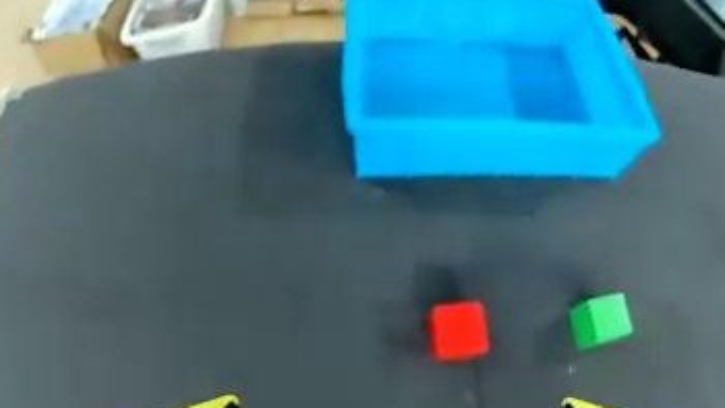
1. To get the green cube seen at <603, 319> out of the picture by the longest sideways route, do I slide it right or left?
Left.
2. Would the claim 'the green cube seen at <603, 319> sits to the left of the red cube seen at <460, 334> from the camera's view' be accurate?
No.
